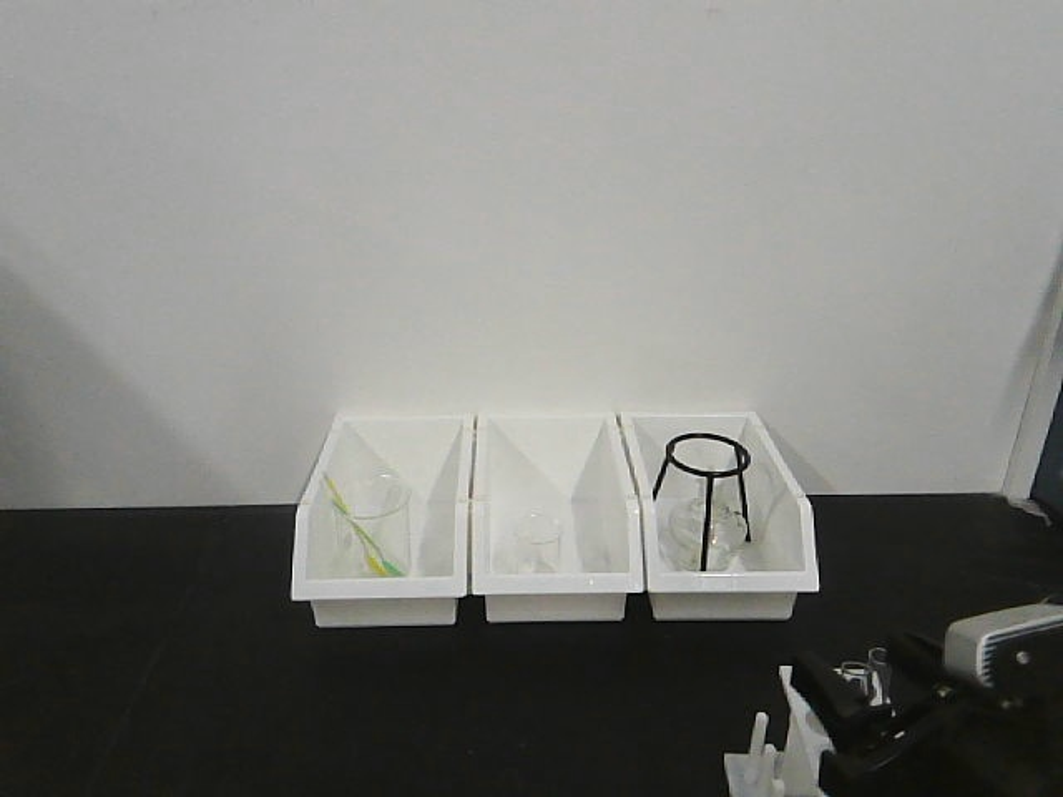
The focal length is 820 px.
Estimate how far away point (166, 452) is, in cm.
92.4
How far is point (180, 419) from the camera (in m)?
0.91
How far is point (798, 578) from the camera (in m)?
0.74
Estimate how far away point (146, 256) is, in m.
0.83
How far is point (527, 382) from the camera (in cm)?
90.0
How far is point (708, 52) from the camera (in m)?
0.77
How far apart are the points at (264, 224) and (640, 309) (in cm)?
39.5
